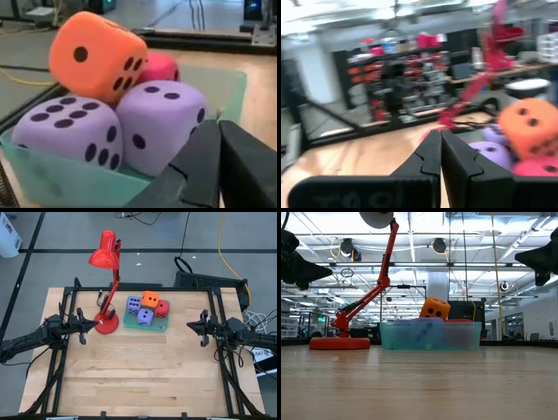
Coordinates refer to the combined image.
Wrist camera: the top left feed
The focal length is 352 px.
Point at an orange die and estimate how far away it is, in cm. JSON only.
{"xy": [97, 56], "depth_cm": 35.7}
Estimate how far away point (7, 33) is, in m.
4.102
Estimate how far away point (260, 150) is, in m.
0.083
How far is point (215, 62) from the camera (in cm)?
70.4
